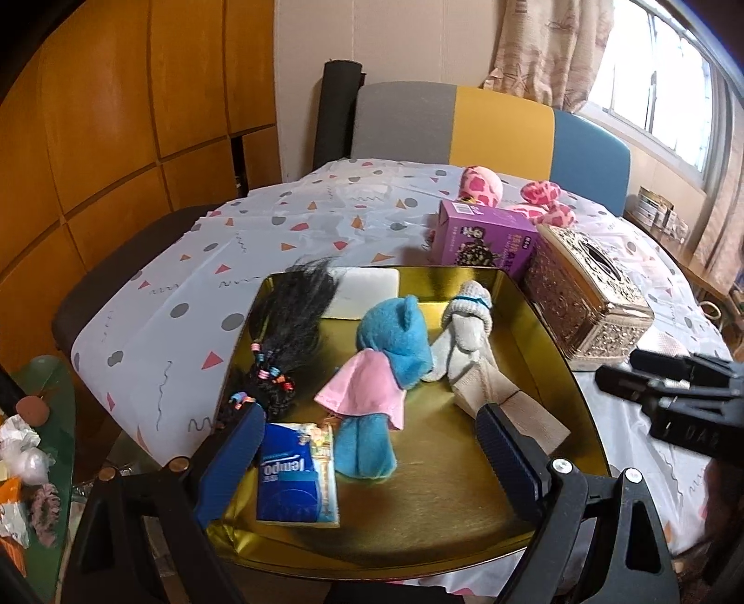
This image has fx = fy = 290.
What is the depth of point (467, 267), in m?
0.309
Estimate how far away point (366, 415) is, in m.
0.195
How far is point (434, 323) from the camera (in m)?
0.316
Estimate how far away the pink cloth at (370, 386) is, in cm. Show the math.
Physical span: about 5.9 cm
Edge pixels: (332, 377), (405, 394)
Span in the image = sqrt((405 - 332)^2 + (394 - 377)^2) = 75 px
Depth = focal length * physical span / span in the image = 290 * 5.9 / 75 = 22.8 cm
